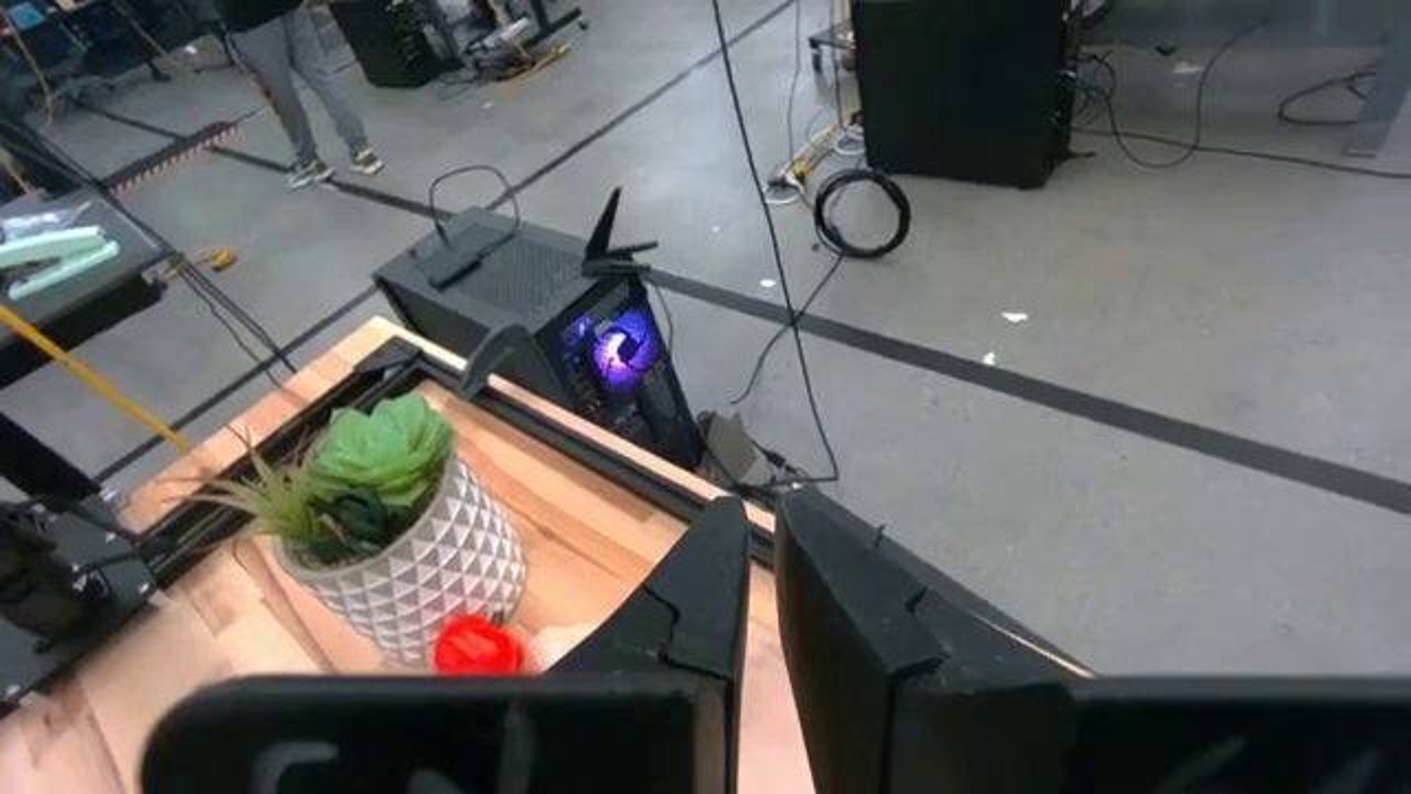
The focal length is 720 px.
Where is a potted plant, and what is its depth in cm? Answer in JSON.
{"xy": [380, 514], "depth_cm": 44.5}
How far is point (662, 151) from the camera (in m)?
3.16
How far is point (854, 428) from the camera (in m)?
1.72
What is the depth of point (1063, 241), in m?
2.04
